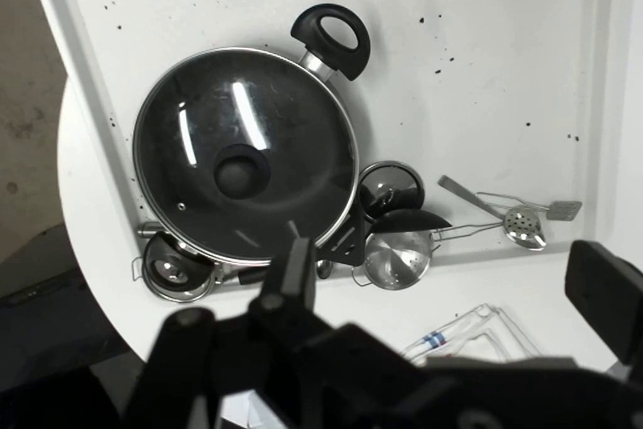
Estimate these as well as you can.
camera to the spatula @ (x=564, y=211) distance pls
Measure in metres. About 0.616 m.
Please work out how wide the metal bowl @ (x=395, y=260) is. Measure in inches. Roughly 3.4 in.
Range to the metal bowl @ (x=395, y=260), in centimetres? 58.9 cm.
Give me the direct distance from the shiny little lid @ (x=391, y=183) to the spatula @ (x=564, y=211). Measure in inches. ~9.2 in
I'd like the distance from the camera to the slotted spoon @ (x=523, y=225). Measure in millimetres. The camera is 601 mm from the slotted spoon @ (x=523, y=225).
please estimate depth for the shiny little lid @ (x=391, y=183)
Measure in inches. 24.0 in.
